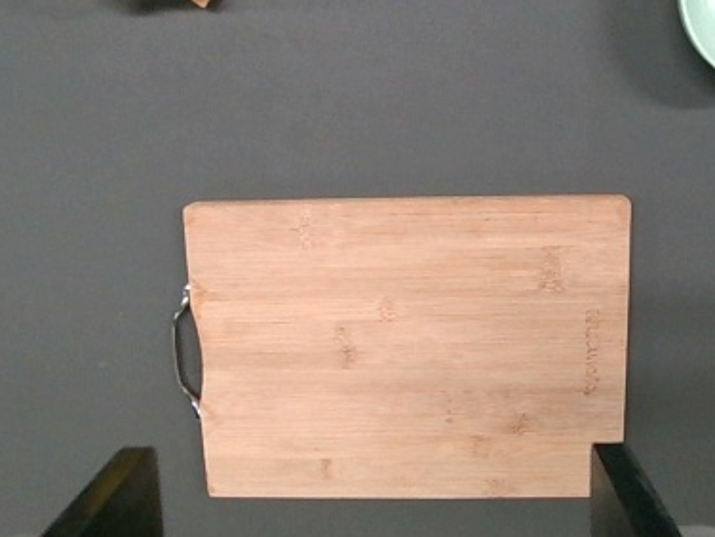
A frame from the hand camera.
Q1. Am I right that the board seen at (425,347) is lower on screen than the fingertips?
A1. no

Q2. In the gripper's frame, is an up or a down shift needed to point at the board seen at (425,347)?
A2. down

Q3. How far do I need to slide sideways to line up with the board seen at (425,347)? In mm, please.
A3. 10 mm to the right

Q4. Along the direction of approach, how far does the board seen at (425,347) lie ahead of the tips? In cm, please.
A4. 39.4 cm

